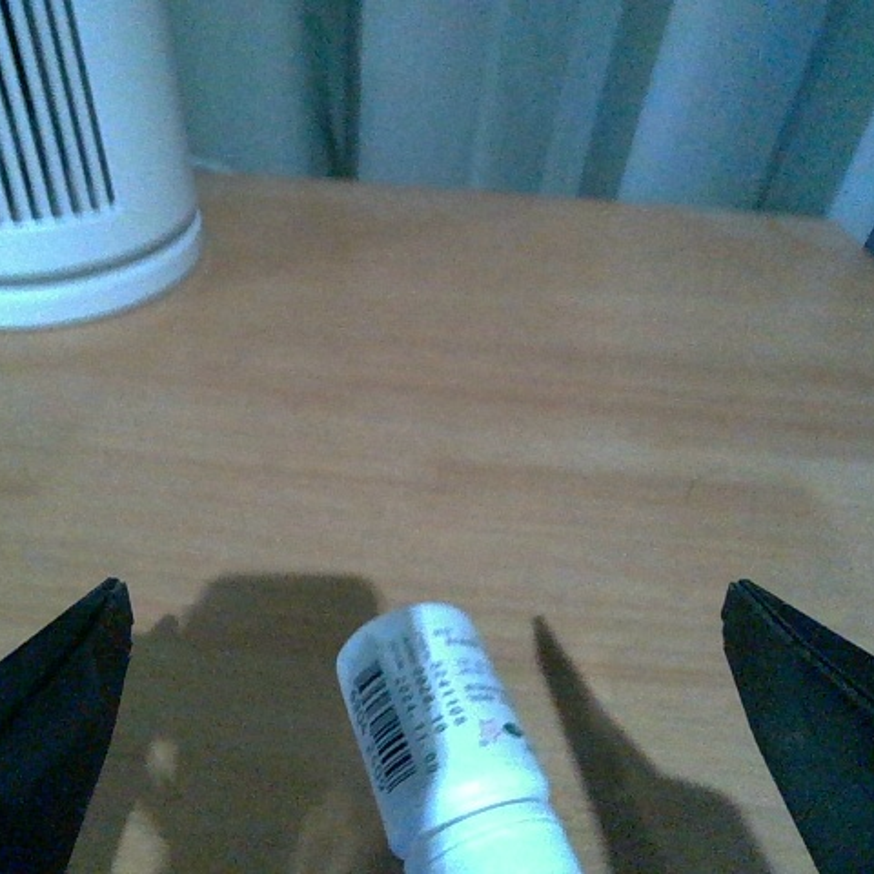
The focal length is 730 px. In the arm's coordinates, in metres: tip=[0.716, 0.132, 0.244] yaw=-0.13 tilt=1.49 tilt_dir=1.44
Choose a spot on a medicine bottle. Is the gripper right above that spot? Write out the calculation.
Medicine bottle: pixel (437, 741)
Spot straight below the gripper: (411, 739)
Offset right in the picture ~ 0.004 m
Offset up in the picture ~ -0.001 m
Picture right, in the arm's axes = (cos(yaw), sin(yaw)) = (cos(-0.13), sin(-0.13)) = (0.992, -0.130)
Picture up, in the arm's axes = (-sin(yaw), cos(yaw)) = (0.130, 0.992)
Move = offset right * picture right + offset up * picture up = 0.004 * (0.992, -0.130) + (-0.001) * (0.130, 0.992) = (0.004, -0.002) m
Goal = tip + move = (0.716, 0.132) + (0.004, -0.002) = (0.720, 0.130) m
Length of the move = sqrt(0.004**2 + (-0.002)**2) = 0.004 m
Lined up (within 0.02 m)? 0.004 < 0.02, so yes
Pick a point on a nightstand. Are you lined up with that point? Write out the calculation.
Nightstand: pixel (545, 365)
Spot straight below the gripper: (411, 739)
Offset right in the picture ~ 0.055 m
Offset up in the picture ~ 0.153 m
Picture right, in the arm's axes = (cos(yaw), sin(yaw)) = (cos(-0.13), sin(-0.13)) = (0.992, -0.130)
Picture up, in the arm's axes = (-sin(yaw), cos(yaw)) = (0.130, 0.992)
Move = offset right * picture right + offset up * picture up = 0.055 * (0.992, -0.130) + 0.153 * (0.130, 0.992) = (0.074, 0.145) m
Goal = tip + move = (0.716, 0.132) + (0.074, 0.145) = (0.790, 0.277) m
Length of the move = sqrt(0.074**2 + 0.145**2) = 0.163 m
Lined up (within 0.02 m)? 0.163 >= 0.02, so no
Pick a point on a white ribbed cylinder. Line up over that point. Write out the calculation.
White ribbed cylinder: pixel (6, 146)
Spot straight below the gripper: (411, 739)
Offset right in the picture ~ -0.120 m
Offset up in the picture ~ 0.167 m
Picture right, in the arm's axes = (cos(yaw), sin(yaw)) = (cos(-0.13), sin(-0.13)) = (0.992, -0.130)
Picture up, in the arm's axes = (-sin(yaw), cos(yaw)) = (0.130, 0.992)
Move = offset right * picture right + offset up * picture up = -0.120 * (0.992, -0.130) + 0.167 * (0.130, 0.992) = (-0.097, 0.181) m
Goal = tip + move = (0.716, 0.132) + (-0.097, 0.181) = (0.619, 0.313) m
Length of the move = sqrt((-0.097)**2 + 0.181**2) = 0.205 m
Lined up before moving (within 0.02 m)? 0.205 >= 0.02, so no
